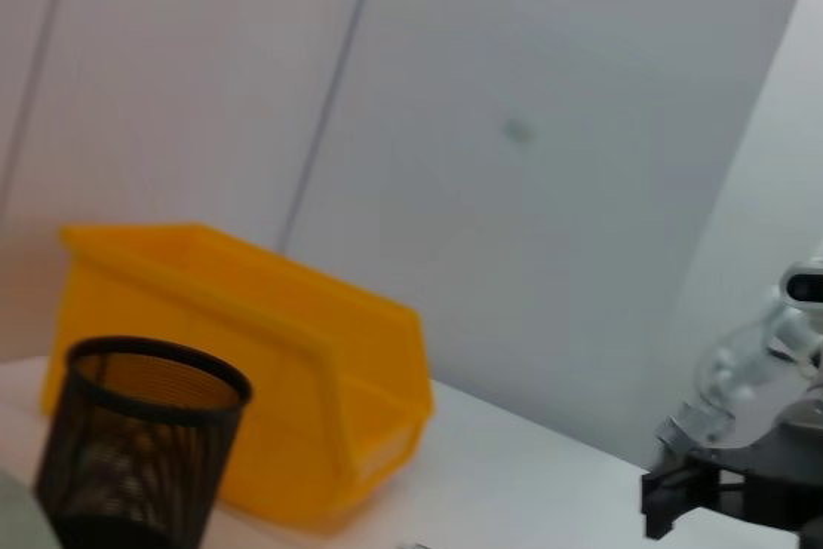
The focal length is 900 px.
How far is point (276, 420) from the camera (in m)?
0.503
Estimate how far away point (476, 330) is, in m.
0.919
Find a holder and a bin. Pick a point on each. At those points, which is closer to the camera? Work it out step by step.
Holder: pixel (132, 500), depth: about 38.6 cm
Bin: pixel (252, 358), depth: about 50.3 cm
Compare the depths: 38.6 < 50.3
Closer to the camera: holder
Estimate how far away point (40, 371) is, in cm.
61.8
